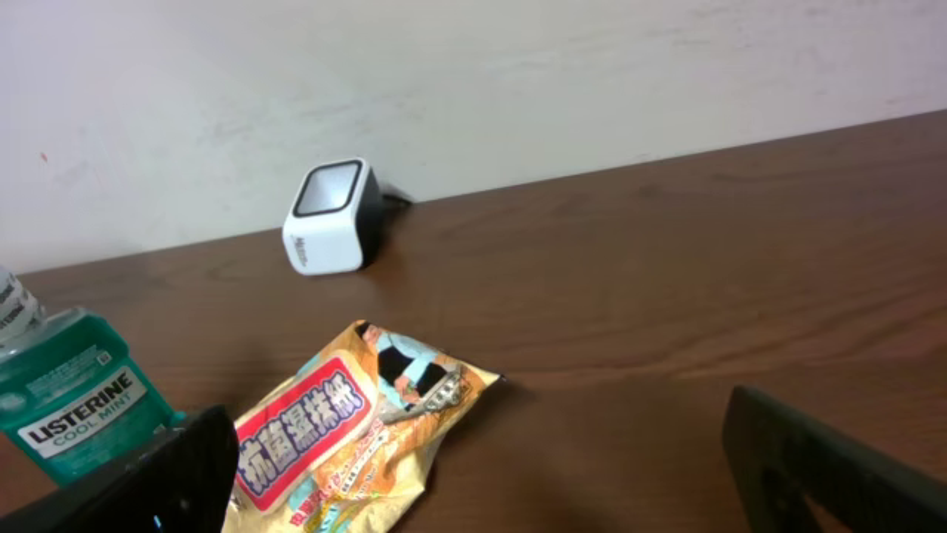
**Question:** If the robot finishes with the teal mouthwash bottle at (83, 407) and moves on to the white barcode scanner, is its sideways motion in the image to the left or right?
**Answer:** right

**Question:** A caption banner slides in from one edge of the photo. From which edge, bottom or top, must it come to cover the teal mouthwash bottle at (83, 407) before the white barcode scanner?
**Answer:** bottom

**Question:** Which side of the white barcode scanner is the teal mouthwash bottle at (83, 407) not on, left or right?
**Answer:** right

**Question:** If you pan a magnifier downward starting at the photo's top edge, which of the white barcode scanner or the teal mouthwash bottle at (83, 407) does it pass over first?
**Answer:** the white barcode scanner

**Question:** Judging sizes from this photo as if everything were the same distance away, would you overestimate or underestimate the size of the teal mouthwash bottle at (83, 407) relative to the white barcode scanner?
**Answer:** overestimate

